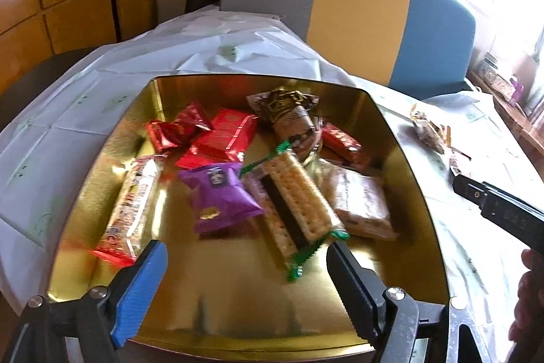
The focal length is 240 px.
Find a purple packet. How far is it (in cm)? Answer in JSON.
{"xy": [220, 201], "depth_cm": 18.4}
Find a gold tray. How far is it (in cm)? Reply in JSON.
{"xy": [225, 301], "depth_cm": 16.2}
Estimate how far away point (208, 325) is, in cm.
14.9
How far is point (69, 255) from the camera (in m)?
0.134
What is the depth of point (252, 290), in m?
0.169
